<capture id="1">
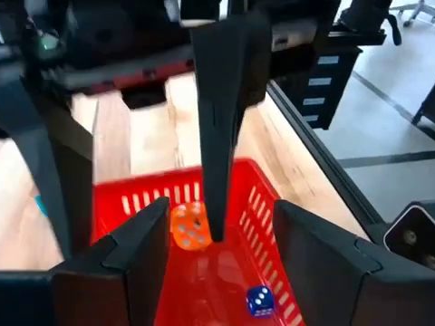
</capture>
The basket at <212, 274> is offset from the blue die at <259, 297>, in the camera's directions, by 2.6cm to the left, 0.5cm up and 2.5cm forward.
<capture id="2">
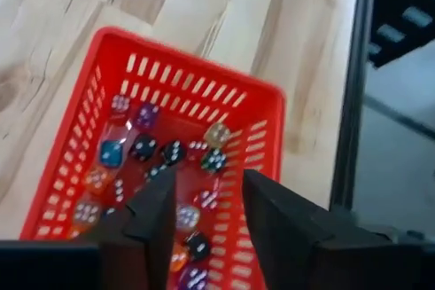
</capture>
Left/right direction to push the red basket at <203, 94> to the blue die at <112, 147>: left.
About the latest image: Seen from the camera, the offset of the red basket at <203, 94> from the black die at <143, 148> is 3.9cm to the right, 3.4cm up and 0.0cm forward.
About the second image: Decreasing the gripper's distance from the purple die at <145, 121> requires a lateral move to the left.
